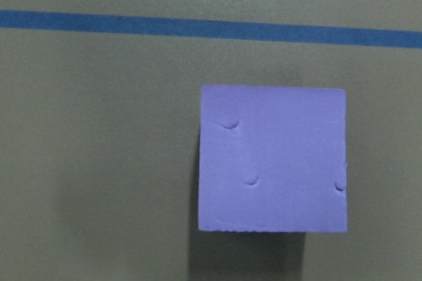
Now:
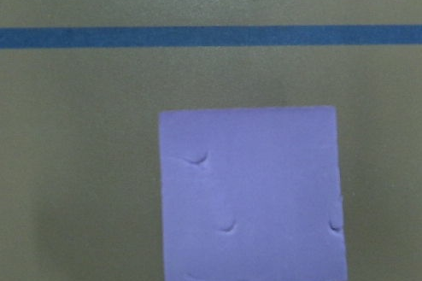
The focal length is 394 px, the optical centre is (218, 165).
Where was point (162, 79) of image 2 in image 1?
[196, 65]
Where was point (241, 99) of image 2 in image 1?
[263, 86]
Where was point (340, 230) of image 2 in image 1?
[343, 190]
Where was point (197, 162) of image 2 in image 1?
[230, 127]
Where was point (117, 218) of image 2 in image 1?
[150, 181]
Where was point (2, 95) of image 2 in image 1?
[59, 69]
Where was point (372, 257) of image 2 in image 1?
[369, 230]
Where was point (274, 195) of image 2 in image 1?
[291, 158]
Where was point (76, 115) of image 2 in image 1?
[120, 91]
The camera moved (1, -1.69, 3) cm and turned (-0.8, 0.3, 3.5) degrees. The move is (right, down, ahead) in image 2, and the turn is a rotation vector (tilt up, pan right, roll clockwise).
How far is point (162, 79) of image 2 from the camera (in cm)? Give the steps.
In image 1: (196, 65)
Lens distortion: small
With the camera's turn undone = (196, 65) rotated by (0.8, -0.3, -3.5) degrees = (188, 61)
Parallax in x = 188 - 162 = 26 px
Pixels from centre = 188 - 218 = -30 px
Depth = (focal length · move right - pixels from centre · move ahead) / parallax = (394 · 1 - (-30) · 3) / 26 = (394 - (-90)) / 26 = 484 / 26 = 18.6 cm
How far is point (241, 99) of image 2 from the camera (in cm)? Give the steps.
In image 1: (263, 86)
Lens distortion: small
With the camera's turn undone = (263, 86) rotated by (0.8, -0.3, -3.5) degrees = (256, 78)
Parallax in y = 78 - 99 = -21 px
Pixels from centre = 78 - 165 = -87 px
Depth = (focal length · move down - pixels from centre · move ahead) / parallax = (394 · (-1.69) - (-87) · 3) / (-21) = (-665.86 - (-261)) / (-21) = -404.86 / (-21) = 19.3 cm
